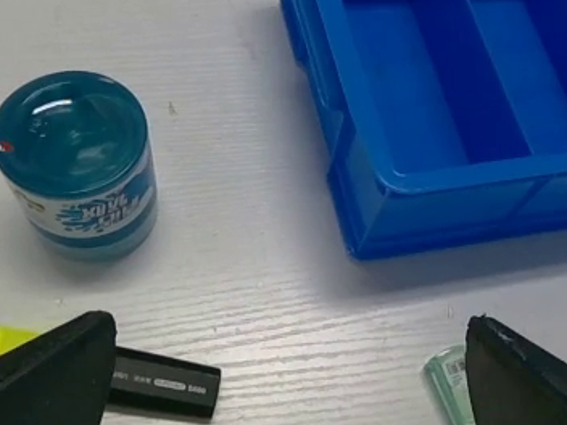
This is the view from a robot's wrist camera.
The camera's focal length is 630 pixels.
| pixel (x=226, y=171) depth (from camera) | 35 cm. |
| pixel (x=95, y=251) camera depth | 30 cm. |
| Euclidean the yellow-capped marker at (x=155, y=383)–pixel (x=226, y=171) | 12 cm. |
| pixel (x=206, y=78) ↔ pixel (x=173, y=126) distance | 4 cm. |
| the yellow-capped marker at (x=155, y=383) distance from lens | 28 cm. |
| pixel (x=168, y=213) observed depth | 34 cm. |
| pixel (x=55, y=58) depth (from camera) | 37 cm. |
